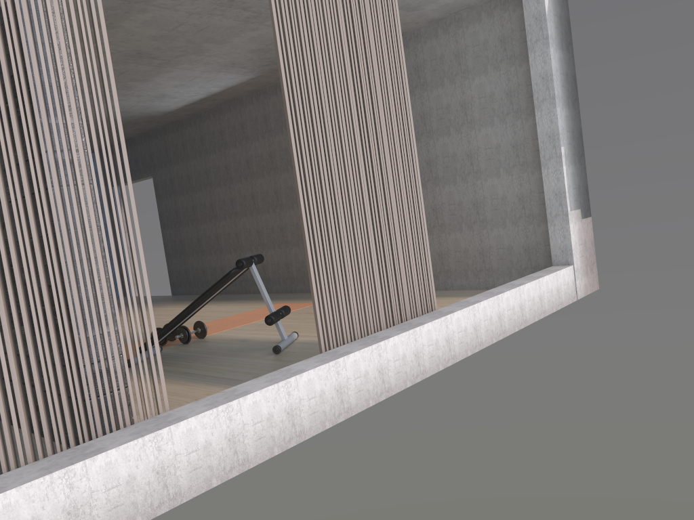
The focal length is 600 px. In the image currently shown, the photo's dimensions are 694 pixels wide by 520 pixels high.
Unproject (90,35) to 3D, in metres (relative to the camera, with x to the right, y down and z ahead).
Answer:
(-1.01, -0.89, 2.37)

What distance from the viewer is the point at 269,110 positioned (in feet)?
26.1

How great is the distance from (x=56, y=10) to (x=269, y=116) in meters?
5.77

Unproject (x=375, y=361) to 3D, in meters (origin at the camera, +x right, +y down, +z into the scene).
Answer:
(0.15, 0.54, 3.22)

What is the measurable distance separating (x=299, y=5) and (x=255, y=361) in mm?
2446

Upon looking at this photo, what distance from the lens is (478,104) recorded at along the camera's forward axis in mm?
5931

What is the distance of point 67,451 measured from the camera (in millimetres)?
2181

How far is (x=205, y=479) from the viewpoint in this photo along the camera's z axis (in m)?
2.42

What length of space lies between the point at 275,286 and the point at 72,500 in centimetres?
640

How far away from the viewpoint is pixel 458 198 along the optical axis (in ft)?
20.5

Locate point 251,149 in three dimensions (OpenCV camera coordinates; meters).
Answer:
(-1.32, -1.53, 8.31)

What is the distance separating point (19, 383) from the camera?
2135 mm

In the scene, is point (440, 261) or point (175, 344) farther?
point (440, 261)

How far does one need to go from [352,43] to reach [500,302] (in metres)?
2.02

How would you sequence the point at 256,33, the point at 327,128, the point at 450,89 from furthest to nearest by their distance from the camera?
the point at 450,89 → the point at 256,33 → the point at 327,128

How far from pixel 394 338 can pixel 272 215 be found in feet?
16.9

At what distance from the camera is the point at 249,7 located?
4962mm

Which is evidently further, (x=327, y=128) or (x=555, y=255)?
(x=555, y=255)

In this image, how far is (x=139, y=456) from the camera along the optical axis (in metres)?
2.22

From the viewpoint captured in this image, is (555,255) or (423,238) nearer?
(423,238)

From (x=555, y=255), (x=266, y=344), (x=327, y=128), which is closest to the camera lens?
(x=327, y=128)

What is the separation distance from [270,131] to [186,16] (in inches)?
121

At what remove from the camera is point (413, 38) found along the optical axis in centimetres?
632
